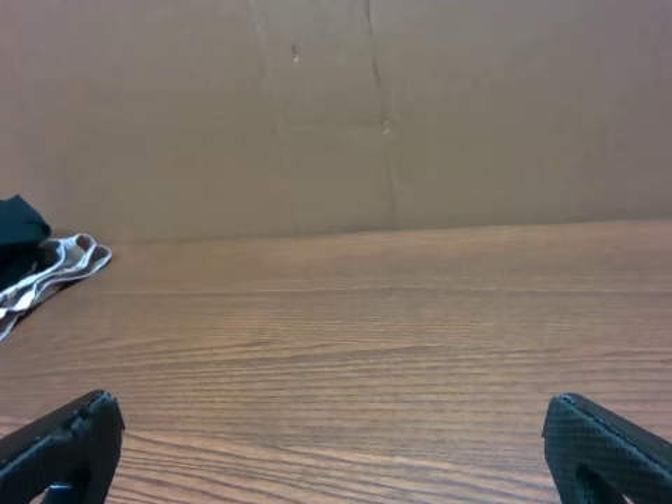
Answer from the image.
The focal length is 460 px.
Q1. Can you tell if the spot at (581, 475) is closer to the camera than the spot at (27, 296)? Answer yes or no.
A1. yes

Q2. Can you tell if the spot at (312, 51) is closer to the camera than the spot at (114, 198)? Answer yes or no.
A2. yes

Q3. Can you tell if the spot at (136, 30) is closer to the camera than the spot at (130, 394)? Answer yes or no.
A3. no

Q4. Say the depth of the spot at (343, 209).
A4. 65.9 centimetres

